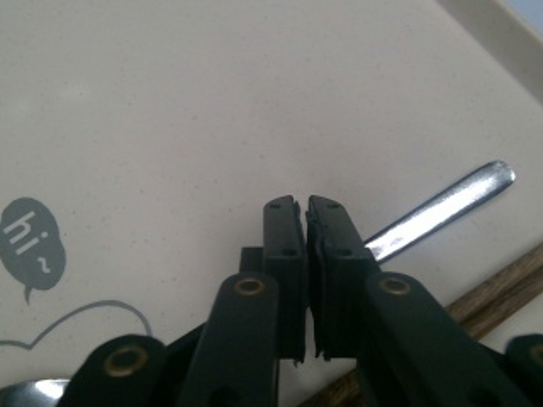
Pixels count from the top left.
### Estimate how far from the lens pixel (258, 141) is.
0.127 meters.

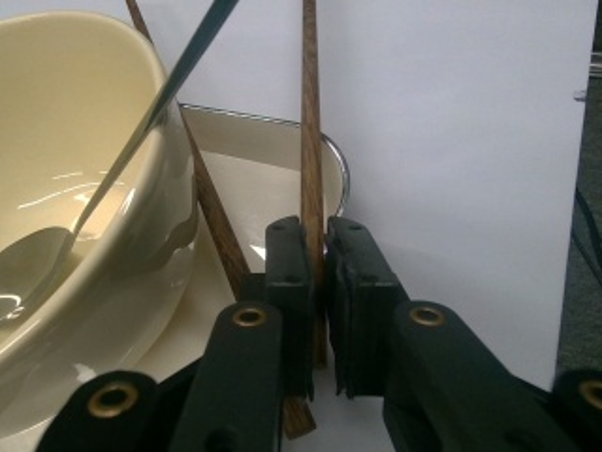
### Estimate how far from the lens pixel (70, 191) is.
0.148 meters.

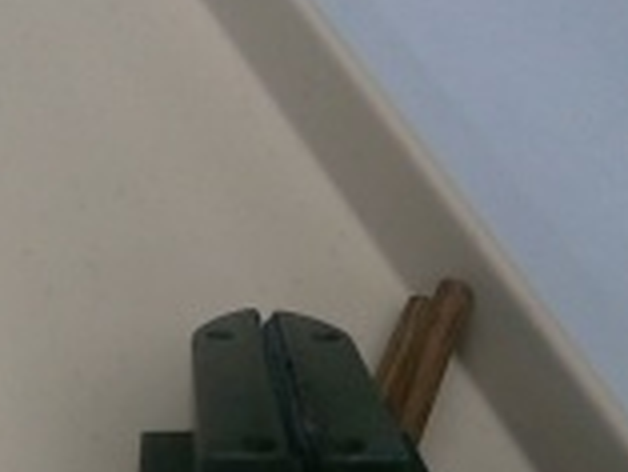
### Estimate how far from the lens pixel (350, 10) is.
0.151 meters.

